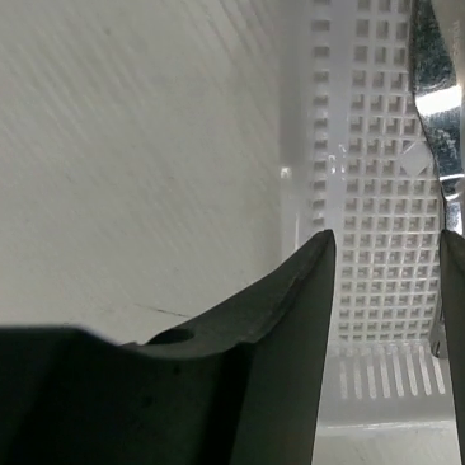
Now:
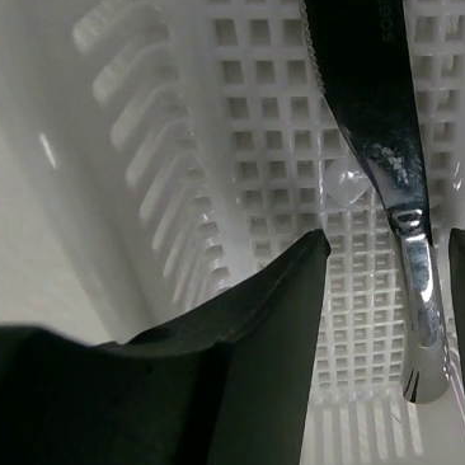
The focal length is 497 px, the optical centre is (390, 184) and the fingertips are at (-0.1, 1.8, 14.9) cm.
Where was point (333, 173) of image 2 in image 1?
[408, 151]
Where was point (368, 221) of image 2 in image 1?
[424, 189]
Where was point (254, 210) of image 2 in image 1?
[352, 176]
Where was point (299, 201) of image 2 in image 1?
[382, 170]
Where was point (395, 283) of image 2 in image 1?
[436, 243]
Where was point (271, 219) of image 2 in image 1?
[362, 182]
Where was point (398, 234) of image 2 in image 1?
[445, 196]
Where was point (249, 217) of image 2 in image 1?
[347, 181]
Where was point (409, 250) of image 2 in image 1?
[451, 208]
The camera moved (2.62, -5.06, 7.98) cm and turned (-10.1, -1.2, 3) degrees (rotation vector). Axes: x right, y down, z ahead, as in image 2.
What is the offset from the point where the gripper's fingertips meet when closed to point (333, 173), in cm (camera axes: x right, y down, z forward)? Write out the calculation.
Match in image 1: (408, 151)
Lens distortion: small
With the camera's turn undone = (408, 151) rotated by (10.1, 1.2, -3) degrees = (415, 60)
Disparity in y = 60 - 173 = -113 px
Pixels from centre = 60 - 184 = -124 px
Depth = (focal length × move down - pixels from centre × move ahead) / disparity = (497 × (-5.06) - (-124) × 7.98) / (-113) = (-2514.82 - (-989.52)) / (-113) = -1525.3 / (-113) = 13.5 cm
Right of the camera = (x - centre x) × depth / focal length = (333 - 390) × 13.5 / 497 = -1.5 cm
Down from the camera = (y - centre y) × depth / focal length = (173 - 184) × 13.5 / 497 = -0.3 cm
Offset = (right, down, depth) - fingertips = (-1.5, -0.3, 13.5) - (-0.1, 1.8, 14.9) = (-1.4, -2.1, -1.4) cm
Between the fingers? no
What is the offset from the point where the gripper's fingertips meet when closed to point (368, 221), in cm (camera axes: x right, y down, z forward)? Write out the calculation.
Match in image 1: (424, 189)
Lens distortion: small
With the camera's turn undone = (424, 189) rotated by (10.1, 1.2, -3) degrees = (433, 98)
Disparity in y = 98 - 221 = -123 px
Pixels from centre = 98 - 184 = -86 px
Depth = (focal length × move down - pixels from centre × move ahead) / disparity = (497 × (-5.06) - (-86) × 7.98) / (-123) = (-2514.82 - (-686.28)) / (-123) = -1828.54 / (-123) = 14.9 cm
Right of the camera = (x - centre x) × depth / focal length = (368 - 390) × 14.9 / 497 = -0.7 cm
Down from the camera = (y - centre y) × depth / focal length = (221 - 184) × 14.9 / 497 = 1.1 cm
Offset = (right, down, depth) - fingertips = (-0.7, 1.1, 14.9) - (-0.1, 1.8, 14.9) = (-0.6, -0.7, 0.0) cm
Between the fingers? yes
